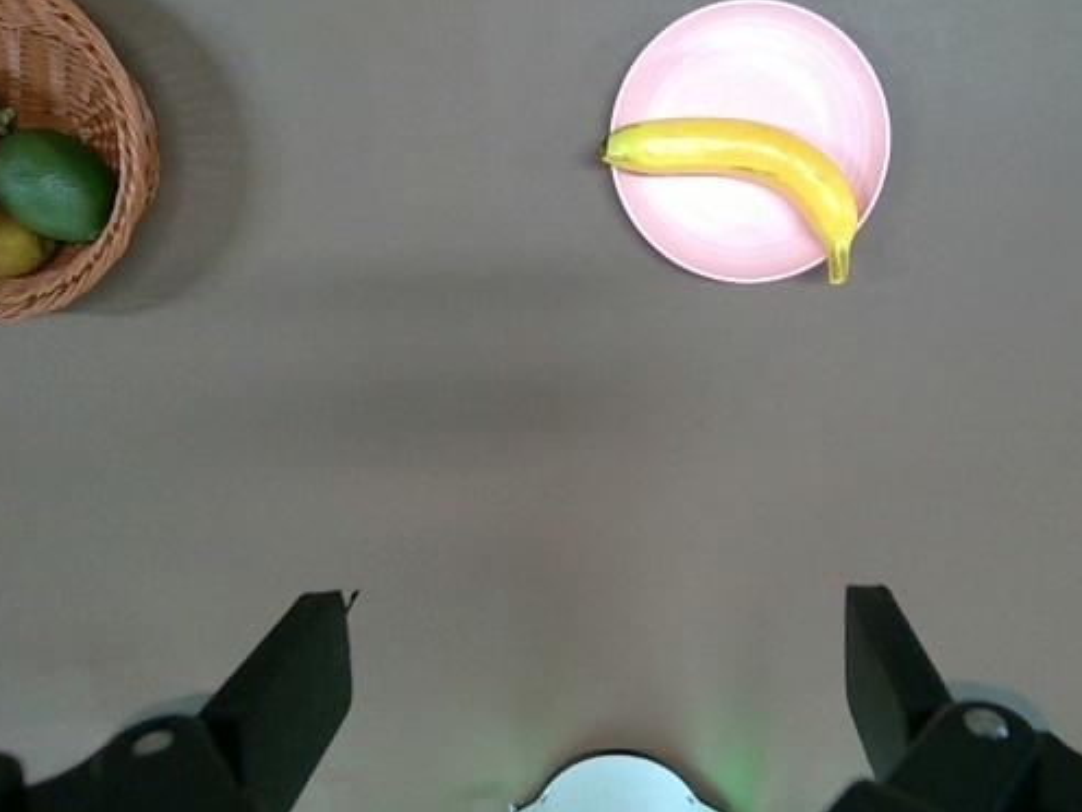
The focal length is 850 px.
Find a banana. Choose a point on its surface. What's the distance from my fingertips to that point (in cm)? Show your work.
Where the fingertips would meet: pixel (597, 603), depth ≈ 16.4 cm
Banana: pixel (758, 151), depth ≈ 57.8 cm
Ahead = object depth - fingertip depth = 57.8 - 16.4 = 41.4 cm
Right of the fingertips ≈ 8.3 cm
Down from the fingertips ≈ -15.8 cm
Total distance = sqrt(ahead^2 + right^2 + down^2) = sqrt(41.4^2 + 8.3^2 + (-15.8)^2) = 45.1 cm
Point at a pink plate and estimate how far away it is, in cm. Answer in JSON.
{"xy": [747, 57], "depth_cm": 60.1}
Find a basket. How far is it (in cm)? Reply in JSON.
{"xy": [44, 62], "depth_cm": 59.3}
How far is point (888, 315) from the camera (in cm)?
64.3
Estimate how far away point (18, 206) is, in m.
0.55
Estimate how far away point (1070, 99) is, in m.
0.61
